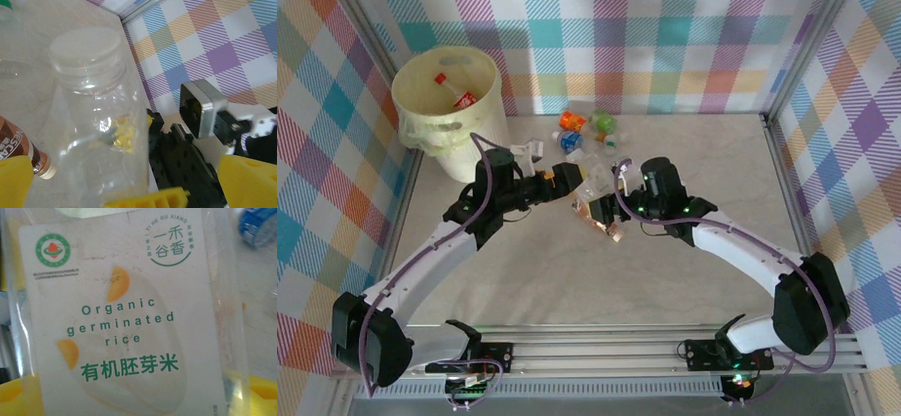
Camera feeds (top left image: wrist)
To be level with the brown bottle at pixel (3, 139), the gripper must still advance 0.123 m.
Seen from the wrist camera, the brown bottle at pixel (3, 139) is offset from the fingertips by 0.157 m to the left.
